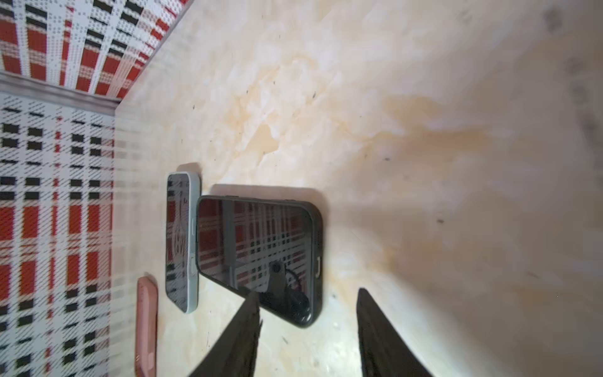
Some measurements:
Give the depth of the dark case seen at <258, 248> relative to the camera. Answer in a sentence.

The dark case seen at <258, 248> sits about 15.9 centimetres away.

Give the depth of the spot at pixel <72, 290> relative to the camera. Answer in a sentence.

The spot at pixel <72, 290> sits about 52.2 centimetres away.

Give the depth of the spot at pixel <215, 98> relative to the camera. Answer in a sentence.

The spot at pixel <215, 98> sits about 22.7 centimetres away.

